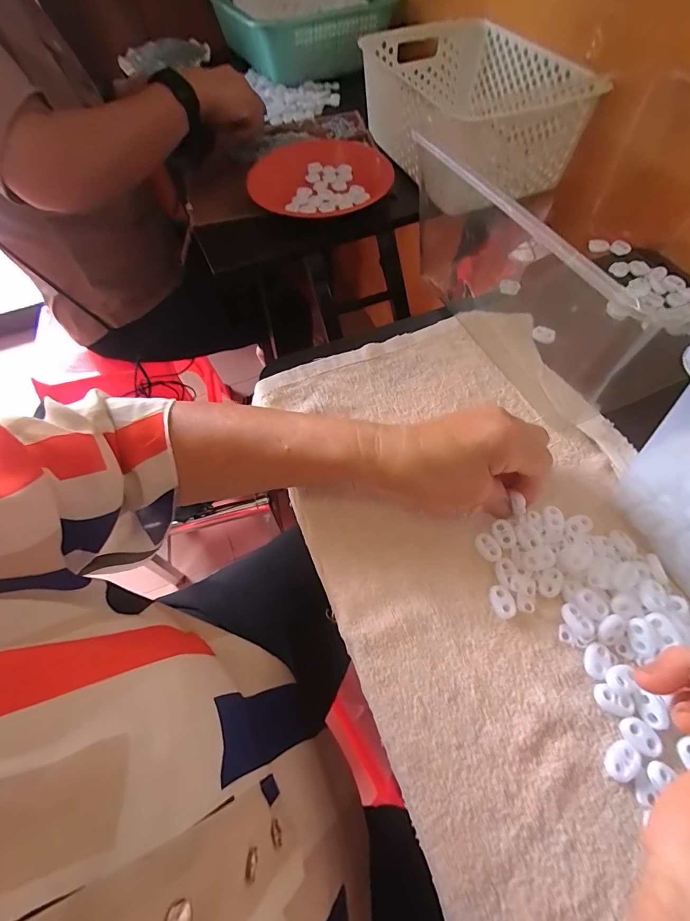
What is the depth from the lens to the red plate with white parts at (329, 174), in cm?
58.7
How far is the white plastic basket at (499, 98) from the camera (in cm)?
59.2
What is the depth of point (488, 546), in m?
0.30
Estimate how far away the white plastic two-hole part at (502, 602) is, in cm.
28.5
